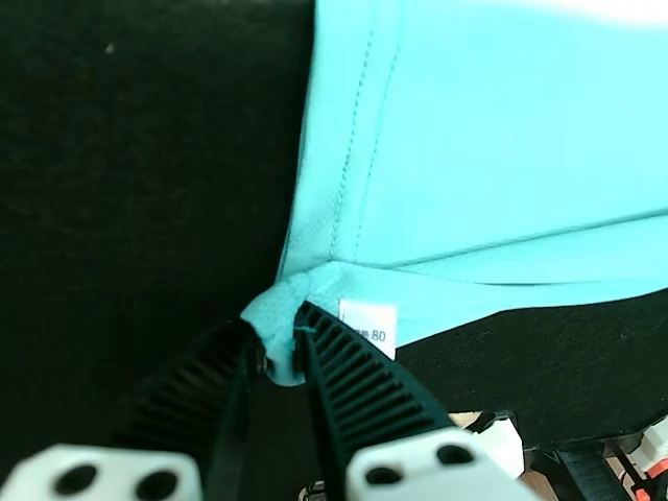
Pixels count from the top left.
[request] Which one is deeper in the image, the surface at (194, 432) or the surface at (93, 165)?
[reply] The surface at (93, 165).
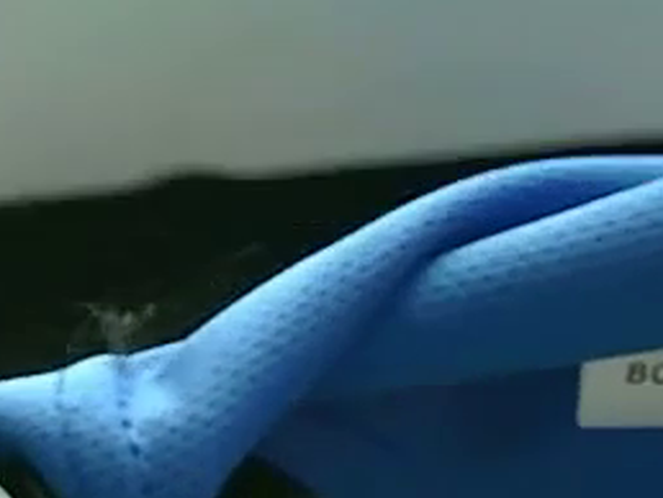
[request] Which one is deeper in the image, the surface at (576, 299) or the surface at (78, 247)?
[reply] The surface at (78, 247).
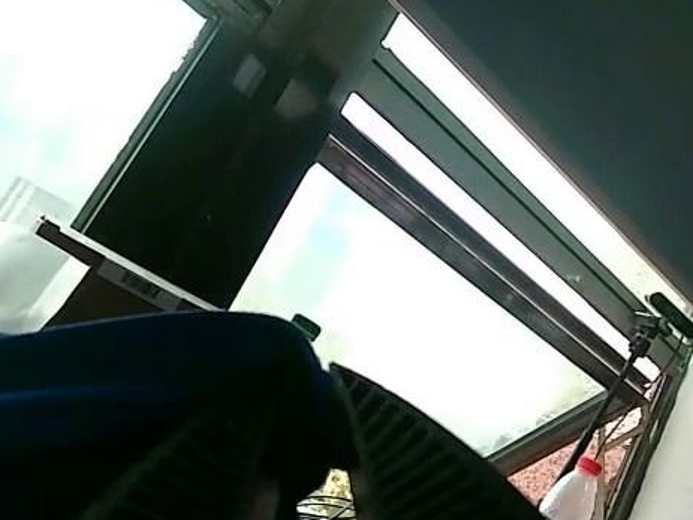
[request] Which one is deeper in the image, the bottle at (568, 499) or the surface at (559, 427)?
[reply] The surface at (559, 427).
